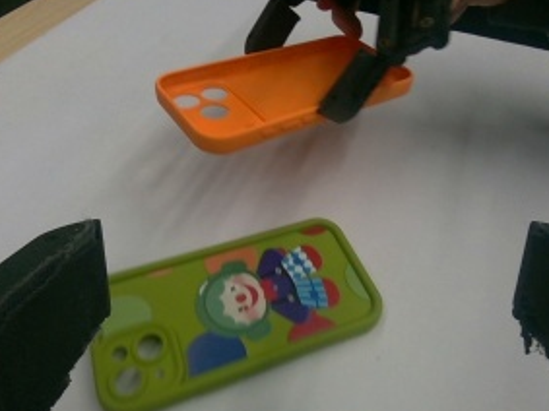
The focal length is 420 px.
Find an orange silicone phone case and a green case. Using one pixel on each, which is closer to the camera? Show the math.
Orange silicone phone case: pixel (241, 99), depth ≈ 25.0 cm
Green case: pixel (224, 309), depth ≈ 22.3 cm
Depths: 22.3 < 25.0
Closer: green case
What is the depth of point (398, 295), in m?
0.249
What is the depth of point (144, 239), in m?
0.261
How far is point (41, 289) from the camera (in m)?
0.064
